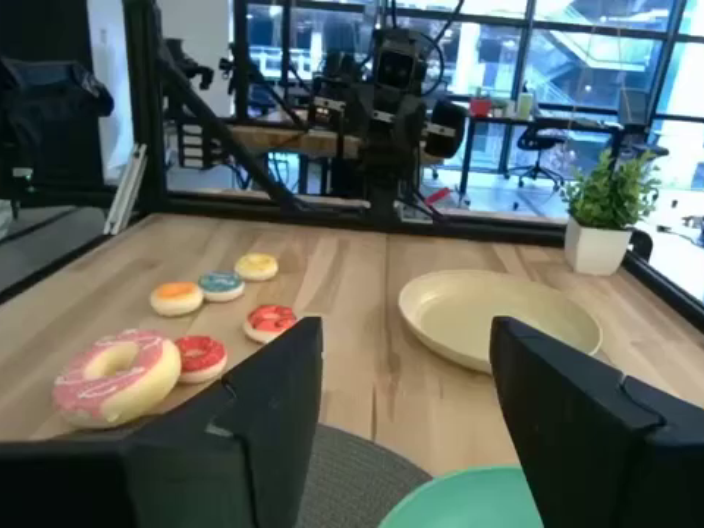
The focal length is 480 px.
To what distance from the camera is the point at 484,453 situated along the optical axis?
1.080 ft

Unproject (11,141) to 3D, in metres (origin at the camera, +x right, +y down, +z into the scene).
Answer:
(-0.538, -0.194, 0.765)

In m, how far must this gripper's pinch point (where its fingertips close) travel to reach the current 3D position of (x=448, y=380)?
0.314

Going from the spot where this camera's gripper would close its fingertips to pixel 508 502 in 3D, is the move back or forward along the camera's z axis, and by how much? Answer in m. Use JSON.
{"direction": "forward", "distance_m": 0.165}

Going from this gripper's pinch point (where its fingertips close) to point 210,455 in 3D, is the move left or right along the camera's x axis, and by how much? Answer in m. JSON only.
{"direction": "left", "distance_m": 0.030}

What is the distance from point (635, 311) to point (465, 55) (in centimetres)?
415.8

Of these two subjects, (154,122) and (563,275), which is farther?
(154,122)

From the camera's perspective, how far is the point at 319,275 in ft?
1.955

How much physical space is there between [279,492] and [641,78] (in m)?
5.088

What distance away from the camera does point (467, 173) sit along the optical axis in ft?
14.551

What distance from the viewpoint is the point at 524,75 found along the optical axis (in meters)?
4.191

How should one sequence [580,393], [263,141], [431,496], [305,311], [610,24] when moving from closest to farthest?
[580,393]
[431,496]
[305,311]
[263,141]
[610,24]

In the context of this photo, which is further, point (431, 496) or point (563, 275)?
point (563, 275)

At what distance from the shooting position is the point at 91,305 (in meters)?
0.487

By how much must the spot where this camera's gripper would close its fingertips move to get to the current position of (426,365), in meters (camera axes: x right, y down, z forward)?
(0.052, 0.073, 0.316)

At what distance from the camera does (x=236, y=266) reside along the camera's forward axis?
22.95 inches

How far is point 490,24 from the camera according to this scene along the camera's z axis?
408.5cm

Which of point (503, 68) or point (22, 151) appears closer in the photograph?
point (22, 151)

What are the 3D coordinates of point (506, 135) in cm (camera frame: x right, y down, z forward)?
(144.3, -119.5, 437.2)

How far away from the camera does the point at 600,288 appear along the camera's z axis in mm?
612

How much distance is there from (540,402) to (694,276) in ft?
11.864

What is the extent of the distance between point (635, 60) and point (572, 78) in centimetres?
55.1

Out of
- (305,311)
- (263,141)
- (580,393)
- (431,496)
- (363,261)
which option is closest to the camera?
(580,393)

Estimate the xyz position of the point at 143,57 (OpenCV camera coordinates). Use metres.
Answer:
(-0.300, -0.297, 0.692)

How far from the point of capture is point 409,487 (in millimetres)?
299

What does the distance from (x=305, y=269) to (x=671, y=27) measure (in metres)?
4.778

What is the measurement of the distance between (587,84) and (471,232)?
423.8 cm
